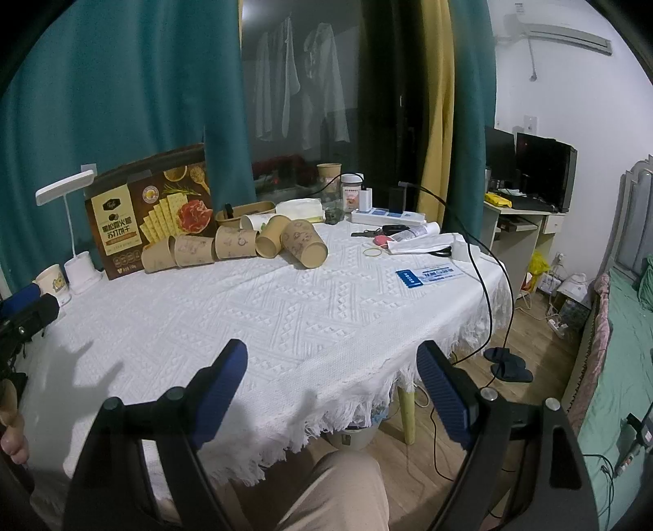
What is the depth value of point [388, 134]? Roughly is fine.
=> The depth of point [388, 134] is 42 inches.
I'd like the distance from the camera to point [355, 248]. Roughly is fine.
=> Measured from the camera, point [355, 248] is 21 inches away.
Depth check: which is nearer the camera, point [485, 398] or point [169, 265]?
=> Of point [485, 398] and point [169, 265], nearest the camera position is point [485, 398].
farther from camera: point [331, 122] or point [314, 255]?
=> Of point [331, 122] and point [314, 255], the one farther from the camera is point [331, 122].
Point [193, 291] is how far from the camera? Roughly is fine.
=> In camera coordinates, point [193, 291] has a depth of 16 inches.
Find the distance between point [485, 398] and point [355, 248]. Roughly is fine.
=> From point [485, 398] to point [355, 248] it is 18 inches.
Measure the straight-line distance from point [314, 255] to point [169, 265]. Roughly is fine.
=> The 3D distance between point [314, 255] and point [169, 265] comes to 13 inches.
